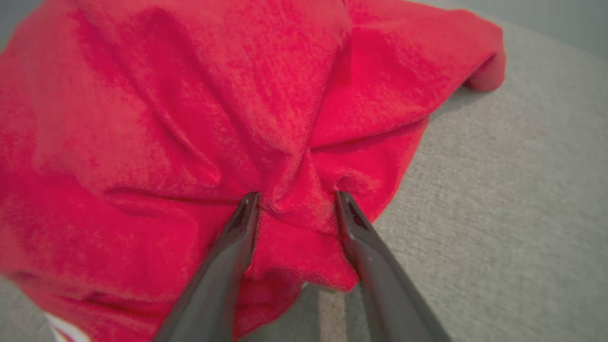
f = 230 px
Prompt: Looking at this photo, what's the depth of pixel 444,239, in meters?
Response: 0.091 m

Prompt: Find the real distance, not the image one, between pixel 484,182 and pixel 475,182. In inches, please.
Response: 0.2 in

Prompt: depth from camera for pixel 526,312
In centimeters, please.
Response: 8.1 cm

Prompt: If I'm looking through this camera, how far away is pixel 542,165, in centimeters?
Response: 11.0 cm

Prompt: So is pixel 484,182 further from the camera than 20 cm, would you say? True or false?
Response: false

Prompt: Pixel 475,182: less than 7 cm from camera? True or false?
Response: false

